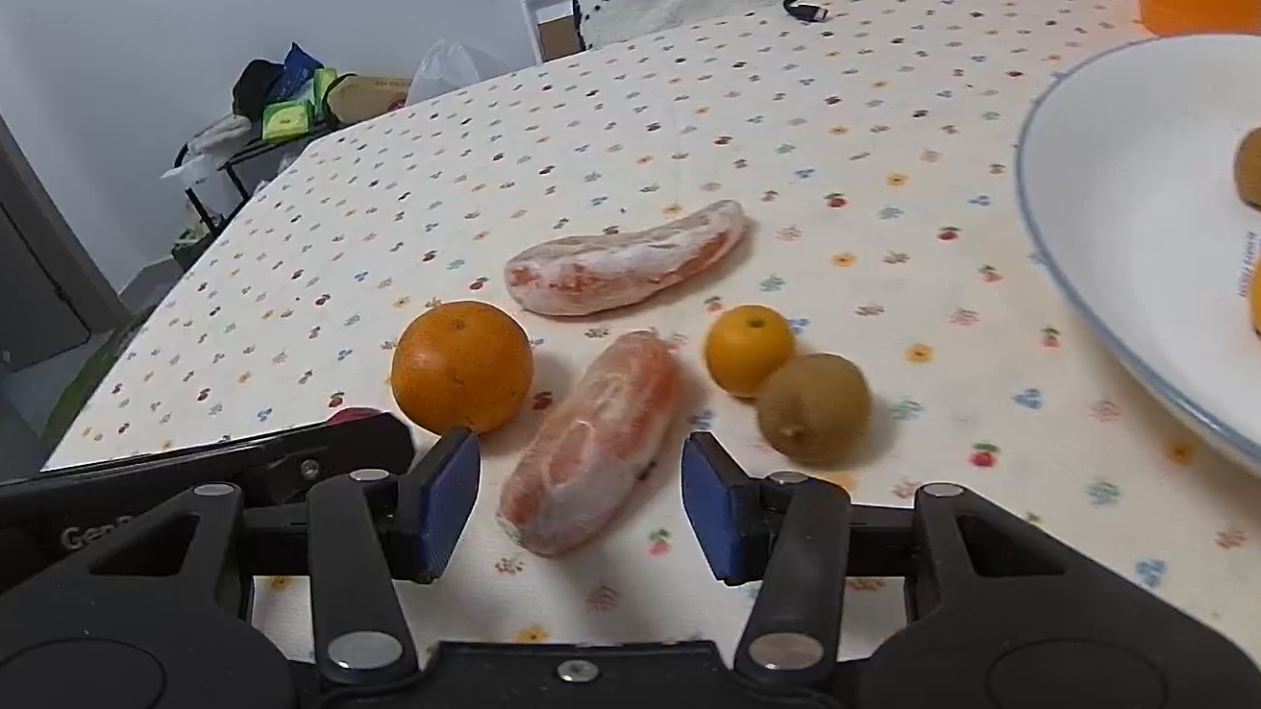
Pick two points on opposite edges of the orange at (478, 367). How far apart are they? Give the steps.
Physical span ≈ 4.2 cm
Endpoints: (390, 369), (533, 366)
Apparent span = √((533 − 390)² + (369 − 366)²) = 143 px
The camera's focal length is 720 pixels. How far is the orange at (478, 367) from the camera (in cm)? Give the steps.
Distance from the camera = focal length × physical span ÷ apparent span = 720 × 4.2 ÷ 143 = 21.1 cm
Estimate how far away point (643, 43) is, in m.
0.45
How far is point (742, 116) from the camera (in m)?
0.32
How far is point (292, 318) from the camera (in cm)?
32.1
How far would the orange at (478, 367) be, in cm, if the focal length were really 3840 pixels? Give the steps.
Distance from the camera = focal length × physical span ÷ apparent span = 3840 × 4.2 ÷ 143 = 112.8 cm
